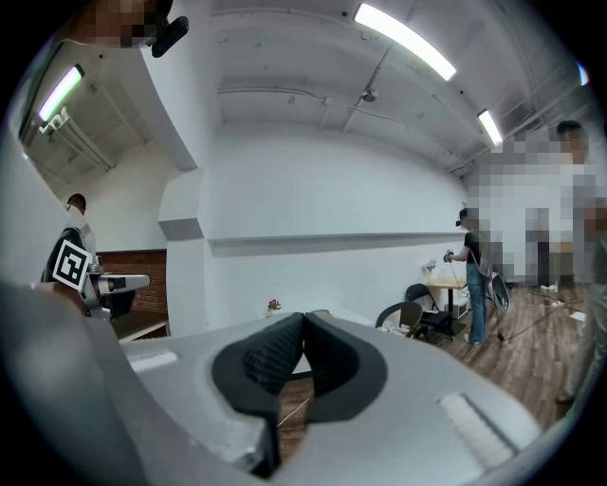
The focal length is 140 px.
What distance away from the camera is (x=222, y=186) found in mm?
1282

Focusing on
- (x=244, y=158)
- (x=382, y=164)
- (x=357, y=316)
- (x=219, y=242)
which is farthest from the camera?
(x=382, y=164)

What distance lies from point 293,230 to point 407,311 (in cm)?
153.7

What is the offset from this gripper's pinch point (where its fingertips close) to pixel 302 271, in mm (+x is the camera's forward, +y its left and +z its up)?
(1324, 21, -251)

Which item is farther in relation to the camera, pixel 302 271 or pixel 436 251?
pixel 436 251

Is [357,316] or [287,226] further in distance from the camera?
[287,226]

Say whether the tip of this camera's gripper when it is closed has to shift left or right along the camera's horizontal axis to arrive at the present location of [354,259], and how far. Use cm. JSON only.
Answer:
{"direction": "right", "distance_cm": 57.0}

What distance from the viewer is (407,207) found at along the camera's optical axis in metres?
1.744

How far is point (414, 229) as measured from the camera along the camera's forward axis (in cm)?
168.4

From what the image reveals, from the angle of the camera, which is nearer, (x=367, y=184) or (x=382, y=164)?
(x=367, y=184)

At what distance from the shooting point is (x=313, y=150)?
1.611m

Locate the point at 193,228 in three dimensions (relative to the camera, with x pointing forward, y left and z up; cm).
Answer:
(104.8, 96.2, 11.0)

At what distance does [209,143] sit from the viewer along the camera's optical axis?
4.069 ft

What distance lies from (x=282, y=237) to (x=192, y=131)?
1.298 metres

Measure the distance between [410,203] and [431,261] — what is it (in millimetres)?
893

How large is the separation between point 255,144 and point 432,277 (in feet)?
9.726

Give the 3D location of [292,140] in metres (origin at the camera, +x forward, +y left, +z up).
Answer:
(1.587, 0.154, 1.262)

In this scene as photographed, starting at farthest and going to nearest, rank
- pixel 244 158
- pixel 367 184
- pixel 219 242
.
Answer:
pixel 367 184
pixel 244 158
pixel 219 242

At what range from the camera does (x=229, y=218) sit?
4.035 ft

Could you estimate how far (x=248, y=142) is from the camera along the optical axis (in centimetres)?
145.8

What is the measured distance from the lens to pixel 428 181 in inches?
81.30

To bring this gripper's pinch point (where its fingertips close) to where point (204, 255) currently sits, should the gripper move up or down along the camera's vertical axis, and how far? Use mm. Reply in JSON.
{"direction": "down", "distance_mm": 75}

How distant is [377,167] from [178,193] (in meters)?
2.373

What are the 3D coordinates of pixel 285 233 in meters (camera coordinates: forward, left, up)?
(1.309, 0.174, 0.074)

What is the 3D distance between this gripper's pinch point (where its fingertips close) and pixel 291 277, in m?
1.331

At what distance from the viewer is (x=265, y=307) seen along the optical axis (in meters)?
1.285

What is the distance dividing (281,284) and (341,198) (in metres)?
1.111
